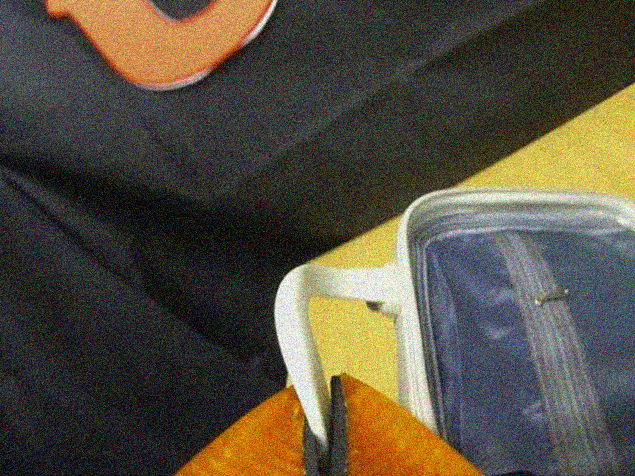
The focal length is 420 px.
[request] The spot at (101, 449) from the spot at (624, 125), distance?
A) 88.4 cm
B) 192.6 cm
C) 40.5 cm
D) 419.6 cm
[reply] A
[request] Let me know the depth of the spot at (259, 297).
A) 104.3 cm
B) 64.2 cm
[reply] B
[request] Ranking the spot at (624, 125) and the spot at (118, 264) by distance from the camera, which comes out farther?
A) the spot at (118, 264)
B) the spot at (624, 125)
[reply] A
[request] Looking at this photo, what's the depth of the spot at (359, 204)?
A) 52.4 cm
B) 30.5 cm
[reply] A
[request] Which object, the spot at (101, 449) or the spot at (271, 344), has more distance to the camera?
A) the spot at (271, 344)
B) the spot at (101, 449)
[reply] A
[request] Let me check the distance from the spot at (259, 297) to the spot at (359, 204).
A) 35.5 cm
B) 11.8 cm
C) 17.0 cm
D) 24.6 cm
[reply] D
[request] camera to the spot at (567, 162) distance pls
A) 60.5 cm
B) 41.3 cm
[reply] B
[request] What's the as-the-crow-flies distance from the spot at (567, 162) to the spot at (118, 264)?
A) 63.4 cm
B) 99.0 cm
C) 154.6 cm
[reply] A
